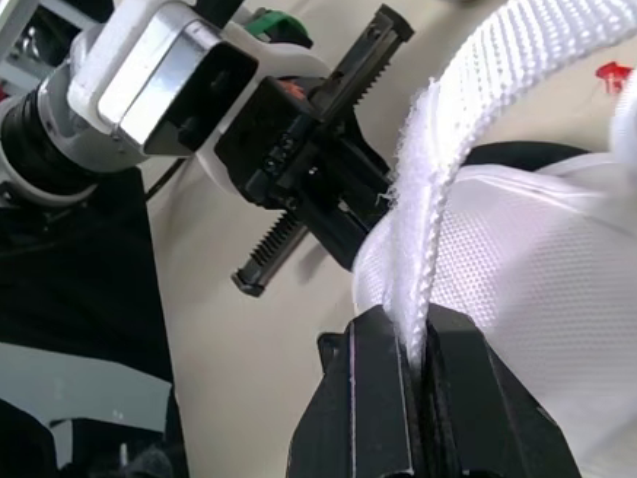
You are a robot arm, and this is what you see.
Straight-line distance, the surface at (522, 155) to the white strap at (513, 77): 13.5 centimetres.
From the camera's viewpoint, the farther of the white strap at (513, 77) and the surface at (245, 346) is the surface at (245, 346).
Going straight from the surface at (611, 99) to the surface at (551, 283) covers 9.4 centimetres.
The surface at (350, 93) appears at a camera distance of 20.6 centimetres.
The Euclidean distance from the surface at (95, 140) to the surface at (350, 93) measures 14.6 centimetres.
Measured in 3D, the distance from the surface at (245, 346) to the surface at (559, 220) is 17.5 centimetres.
